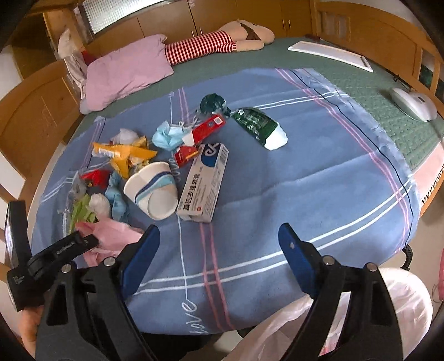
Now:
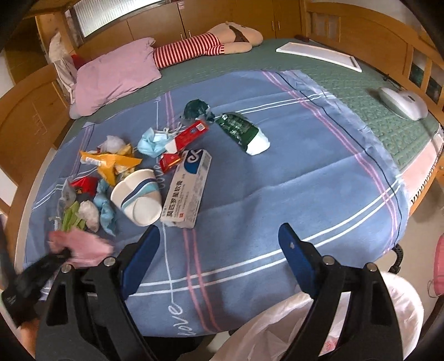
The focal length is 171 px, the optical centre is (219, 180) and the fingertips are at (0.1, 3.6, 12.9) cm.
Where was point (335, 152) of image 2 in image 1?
[349, 150]
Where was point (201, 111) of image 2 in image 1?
[217, 105]
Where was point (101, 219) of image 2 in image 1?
[112, 212]
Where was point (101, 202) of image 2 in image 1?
[113, 195]
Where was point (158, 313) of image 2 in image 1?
[170, 310]
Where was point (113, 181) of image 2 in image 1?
[126, 173]
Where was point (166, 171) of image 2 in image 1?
[183, 164]
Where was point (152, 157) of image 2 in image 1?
[167, 150]
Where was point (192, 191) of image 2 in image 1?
[209, 184]
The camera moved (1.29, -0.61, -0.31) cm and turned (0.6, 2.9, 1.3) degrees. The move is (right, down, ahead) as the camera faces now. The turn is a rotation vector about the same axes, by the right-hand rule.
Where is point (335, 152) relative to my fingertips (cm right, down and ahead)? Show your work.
In image 1: (349, 150)
Lens distortion: too large to triangulate
Depth ≈ 26.3 cm
Right of the camera ≈ 21.6 cm
Down from the camera ≈ -5.3 cm
From the fingertips = (right, down, depth) - fingertips = (21.6, -5.3, 26.3) - (0.1, 3.6, 12.9) = (21.5, -8.9, 13.4) cm
If I closed now, would that point be between the fingertips? no
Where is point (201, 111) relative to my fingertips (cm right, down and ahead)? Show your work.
In image 1: (217, 105)
Lens distortion: small
With the camera's turn undone = (217, 105) rotated by (-0.6, -2.9, -1.3) degrees = (207, 107)
Shift in x = 207 - 201 = 6 px, too small to triangulate
Depth ≈ 31.1 cm
Right of the camera ≈ -3.6 cm
Down from the camera ≈ -13.3 cm
From the fingertips = (right, down, depth) - fingertips = (-3.6, -13.3, 31.1) - (0.1, 3.6, 12.9) = (-3.7, -16.9, 18.2) cm
If I closed now, would that point be between the fingertips? no
